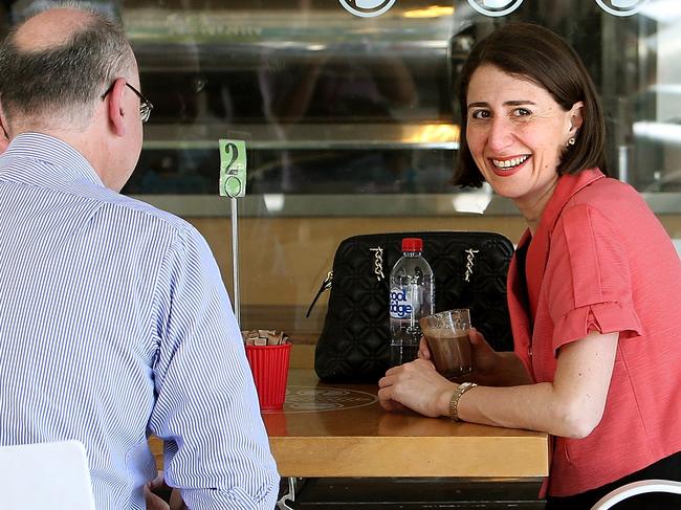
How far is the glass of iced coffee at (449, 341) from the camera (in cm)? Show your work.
Edges: (453, 309), (453, 381)
Real size ≈ 10.4 cm
Apparent size = 381 − 309 = 72 px
Focal length ≈ 2010 px
Depth = focal length × real size / apparent size = 2010 × 10.4 / 72 = 290.3 cm
